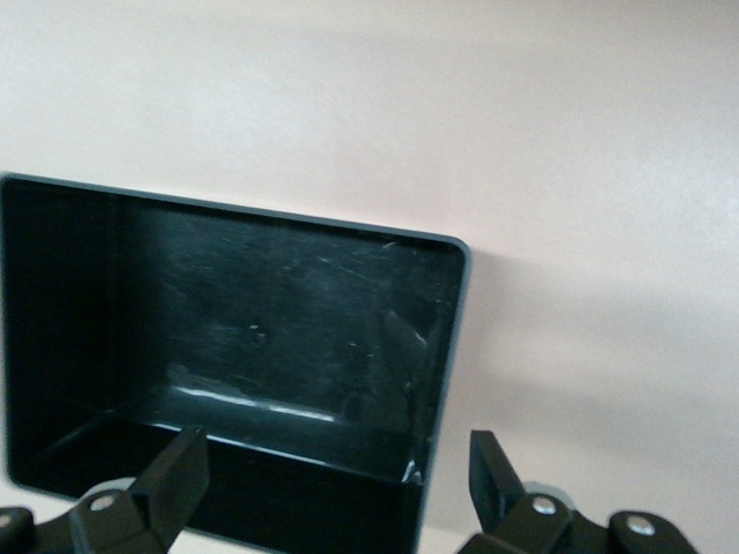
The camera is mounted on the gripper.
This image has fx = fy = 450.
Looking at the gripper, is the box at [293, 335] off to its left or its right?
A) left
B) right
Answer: A) left
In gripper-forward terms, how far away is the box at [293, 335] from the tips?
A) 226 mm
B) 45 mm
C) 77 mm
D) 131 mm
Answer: A) 226 mm
